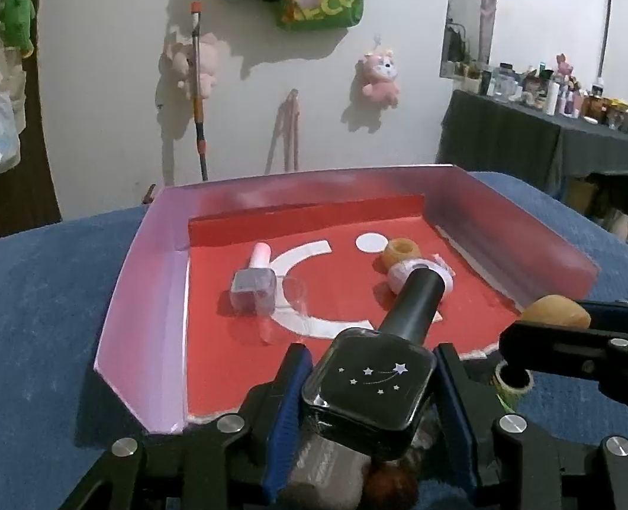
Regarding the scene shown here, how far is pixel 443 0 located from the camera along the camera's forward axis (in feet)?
4.240

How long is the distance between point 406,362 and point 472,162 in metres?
1.629

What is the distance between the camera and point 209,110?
1.331 metres

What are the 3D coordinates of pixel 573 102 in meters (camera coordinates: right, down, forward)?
(1.302, -0.814, 1.415)

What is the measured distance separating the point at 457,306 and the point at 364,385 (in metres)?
0.207

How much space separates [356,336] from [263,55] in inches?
56.30

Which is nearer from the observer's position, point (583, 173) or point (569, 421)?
point (569, 421)

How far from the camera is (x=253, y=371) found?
22.9 cm

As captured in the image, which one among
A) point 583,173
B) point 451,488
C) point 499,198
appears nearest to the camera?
point 451,488

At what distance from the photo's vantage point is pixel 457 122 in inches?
61.10

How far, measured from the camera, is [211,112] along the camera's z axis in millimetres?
1339

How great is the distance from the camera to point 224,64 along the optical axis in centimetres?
125.2

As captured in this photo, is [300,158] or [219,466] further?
[300,158]

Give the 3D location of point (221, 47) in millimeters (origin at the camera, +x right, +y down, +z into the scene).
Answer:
(-380, -786, 1213)

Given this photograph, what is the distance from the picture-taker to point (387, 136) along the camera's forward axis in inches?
62.91

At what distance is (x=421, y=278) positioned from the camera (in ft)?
0.463

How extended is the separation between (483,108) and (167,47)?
1322 millimetres

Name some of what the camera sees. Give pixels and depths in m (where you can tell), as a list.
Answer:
- black square bottle (373, 395): 0.096 m
- pink cap (261, 255): 0.320 m
- pink-walled red tray (136, 321): 0.207 m
- blue cloth (18, 357)
- grey-brown case (322, 481): 0.150 m
- small studded ring (515, 380)
